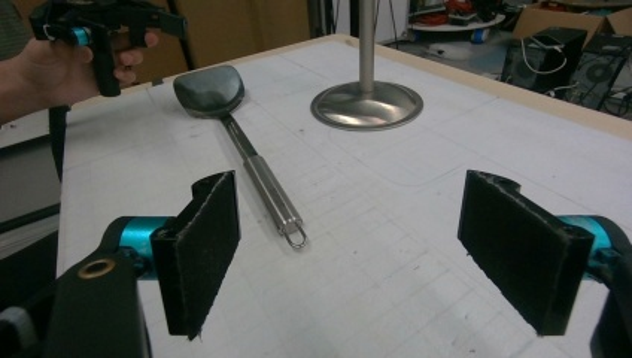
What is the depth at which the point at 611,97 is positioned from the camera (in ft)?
5.323

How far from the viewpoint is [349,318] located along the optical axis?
200mm

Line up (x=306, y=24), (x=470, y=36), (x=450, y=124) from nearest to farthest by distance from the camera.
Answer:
(x=450, y=124)
(x=306, y=24)
(x=470, y=36)

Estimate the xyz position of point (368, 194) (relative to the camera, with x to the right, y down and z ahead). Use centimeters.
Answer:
(4.7, 1.4, 28.9)

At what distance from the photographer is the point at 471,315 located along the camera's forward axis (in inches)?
7.65

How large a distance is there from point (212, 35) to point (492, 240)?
1.740 m

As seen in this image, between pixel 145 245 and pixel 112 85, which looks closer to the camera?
pixel 145 245

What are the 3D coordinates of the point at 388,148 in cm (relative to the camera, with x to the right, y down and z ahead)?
(7.7, -3.2, 34.5)

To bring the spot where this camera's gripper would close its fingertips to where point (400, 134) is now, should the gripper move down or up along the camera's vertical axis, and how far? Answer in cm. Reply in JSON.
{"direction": "up", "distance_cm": 5.6}

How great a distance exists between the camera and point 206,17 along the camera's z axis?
5.012 ft

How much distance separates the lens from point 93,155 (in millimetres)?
388

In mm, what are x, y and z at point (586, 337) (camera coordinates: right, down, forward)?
(150, 88, 178)

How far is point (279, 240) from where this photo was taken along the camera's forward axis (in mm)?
256

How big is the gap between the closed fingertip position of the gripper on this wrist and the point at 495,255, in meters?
0.049

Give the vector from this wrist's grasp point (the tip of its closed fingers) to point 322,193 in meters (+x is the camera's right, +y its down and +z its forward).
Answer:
(-0.002, 0.007, 0.184)

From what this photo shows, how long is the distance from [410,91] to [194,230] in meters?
0.421

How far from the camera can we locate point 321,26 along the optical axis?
6.270 feet

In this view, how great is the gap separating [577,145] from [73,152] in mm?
564

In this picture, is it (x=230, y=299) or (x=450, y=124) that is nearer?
(x=230, y=299)

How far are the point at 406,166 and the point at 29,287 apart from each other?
410 mm

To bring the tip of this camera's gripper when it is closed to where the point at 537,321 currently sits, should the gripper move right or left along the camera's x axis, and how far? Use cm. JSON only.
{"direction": "right", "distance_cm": 3.9}

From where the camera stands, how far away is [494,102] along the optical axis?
408mm

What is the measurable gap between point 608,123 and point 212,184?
1.436 ft

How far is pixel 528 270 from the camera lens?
7.3cm

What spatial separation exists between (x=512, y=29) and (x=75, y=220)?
3.362 meters

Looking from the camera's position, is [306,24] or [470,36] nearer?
[306,24]

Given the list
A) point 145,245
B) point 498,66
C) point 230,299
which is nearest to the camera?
point 145,245
